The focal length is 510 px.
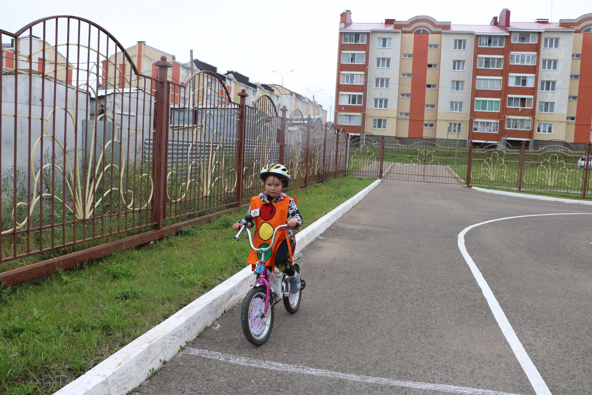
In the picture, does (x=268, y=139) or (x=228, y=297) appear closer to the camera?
(x=228, y=297)

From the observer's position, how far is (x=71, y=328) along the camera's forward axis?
388 cm

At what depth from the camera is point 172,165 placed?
760 cm

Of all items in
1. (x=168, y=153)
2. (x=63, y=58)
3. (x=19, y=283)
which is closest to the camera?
(x=19, y=283)

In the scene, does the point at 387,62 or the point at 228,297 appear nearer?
the point at 228,297

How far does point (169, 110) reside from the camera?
726 centimetres

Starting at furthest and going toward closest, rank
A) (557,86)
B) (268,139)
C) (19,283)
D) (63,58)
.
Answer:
(557,86) → (268,139) → (63,58) → (19,283)

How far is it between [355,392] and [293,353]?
0.78 meters

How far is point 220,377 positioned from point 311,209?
8.02 m

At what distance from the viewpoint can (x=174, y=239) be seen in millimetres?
7418

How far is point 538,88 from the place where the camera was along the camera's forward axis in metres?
59.8

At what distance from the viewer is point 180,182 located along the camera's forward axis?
26.4ft

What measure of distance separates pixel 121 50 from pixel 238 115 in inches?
152

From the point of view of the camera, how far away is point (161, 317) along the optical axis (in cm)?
431

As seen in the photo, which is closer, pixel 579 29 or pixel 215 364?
pixel 215 364

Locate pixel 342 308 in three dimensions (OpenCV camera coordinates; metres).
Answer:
(0.49, 1.16, 5.30)

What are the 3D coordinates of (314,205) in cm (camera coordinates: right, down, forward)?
(45, 19, 1251)

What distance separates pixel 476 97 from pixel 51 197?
198 ft

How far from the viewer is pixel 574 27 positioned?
60.8 metres

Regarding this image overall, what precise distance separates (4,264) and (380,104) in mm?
61249

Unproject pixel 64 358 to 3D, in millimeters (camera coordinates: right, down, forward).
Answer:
(-1556, 1083, 3402)

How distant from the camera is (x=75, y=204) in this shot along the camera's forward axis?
5680 mm

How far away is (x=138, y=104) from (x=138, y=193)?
1.29 meters
